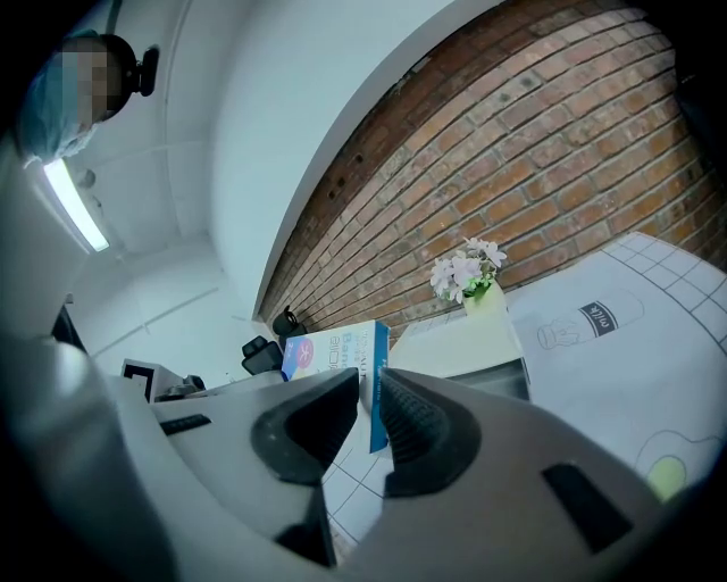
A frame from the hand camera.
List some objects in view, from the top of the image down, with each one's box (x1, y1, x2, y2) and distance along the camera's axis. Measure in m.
white flower pot: [463, 282, 507, 317], 0.343 m
black chair: [273, 306, 307, 351], 1.121 m
black chair: [241, 336, 283, 375], 1.925 m

